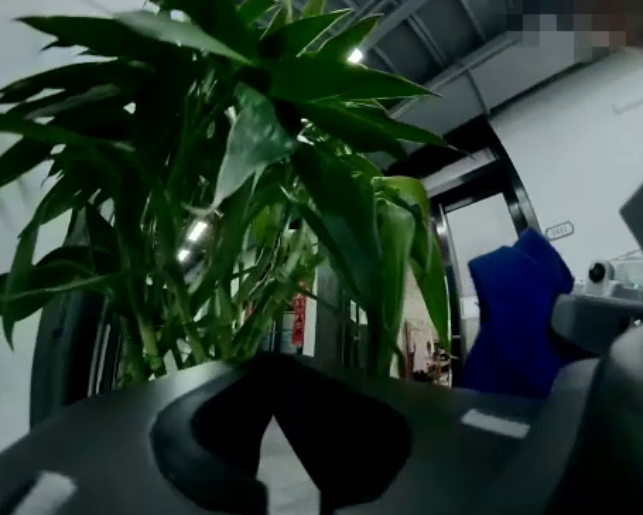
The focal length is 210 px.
farther item, point (x=407, y=119) vs point (x=445, y=195): point (x=445, y=195)
distance camera to point (x=394, y=125) (cm): 24
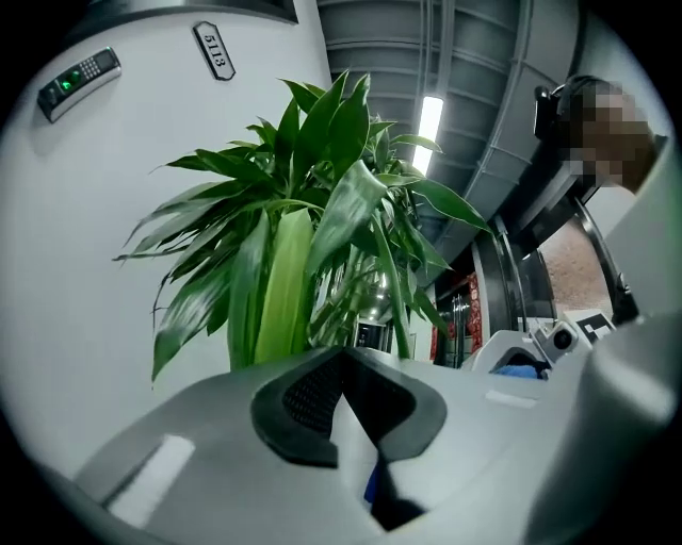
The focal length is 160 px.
farther item, point (x=257, y=177) vs point (x=399, y=127): point (x=399, y=127)
distance camera to point (x=298, y=195) (cm): 28
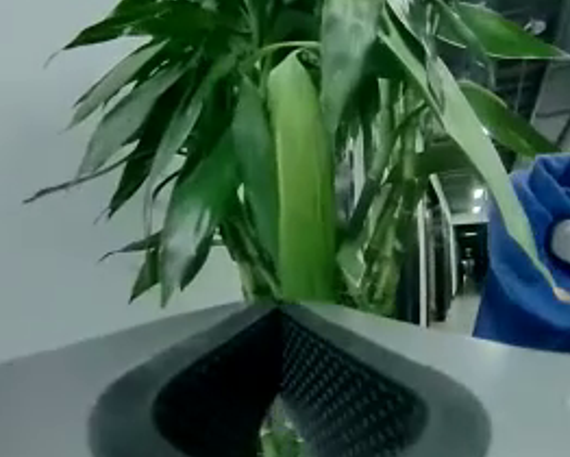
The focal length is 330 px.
farther item, point (x=214, y=75) vs the leaf near (x=299, y=177): point (x=214, y=75)
distance camera to point (x=105, y=153) (cm): 23
